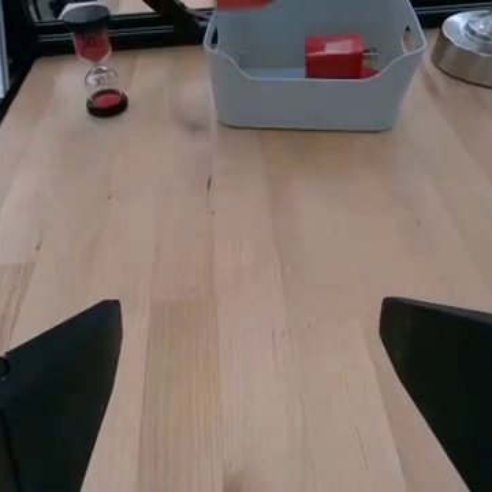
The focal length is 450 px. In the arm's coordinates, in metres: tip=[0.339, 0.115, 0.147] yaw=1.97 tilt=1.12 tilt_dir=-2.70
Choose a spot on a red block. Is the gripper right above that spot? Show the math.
Red block: at (334, 52)
Where the gripper would land: below the image
Offset right in the image: about 0.093 m
Offset up in the image: about 0.360 m
Image right, in the arm's axes = (cos(yaw), sin(yaw)) = (cos(1.97), sin(1.97)) = (-0.389, 0.921)
Image up, in the arm's axes = (-sin(yaw), cos(yaw)) = (-0.921, -0.389)
Move = offset right * image right + offset up * image up = 0.093 * (-0.389, 0.921) + 0.360 * (-0.921, -0.389) = (-0.368, -0.054) m
Goal = tip + move = (0.339, 0.115) + (-0.368, -0.054) = (-0.029, 0.061) m
Length of the move = sqrt((-0.368)^2 + (-0.054)^2) = 0.372 m
Lined up (within 0.02 m)? 0.372 >= 0.02, so no
